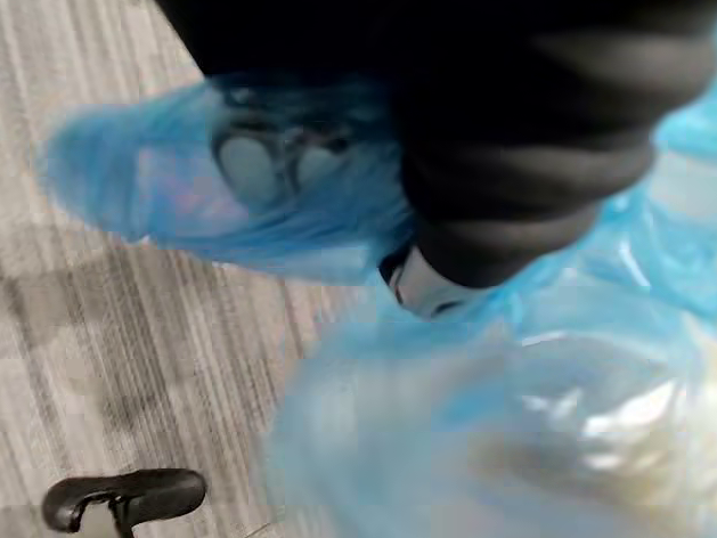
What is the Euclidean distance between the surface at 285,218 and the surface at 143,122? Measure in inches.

1.7 in

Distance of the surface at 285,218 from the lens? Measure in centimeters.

8.8 cm

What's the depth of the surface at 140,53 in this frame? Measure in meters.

0.550 m

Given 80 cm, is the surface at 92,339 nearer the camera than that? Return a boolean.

true

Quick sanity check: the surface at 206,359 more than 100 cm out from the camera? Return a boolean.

false

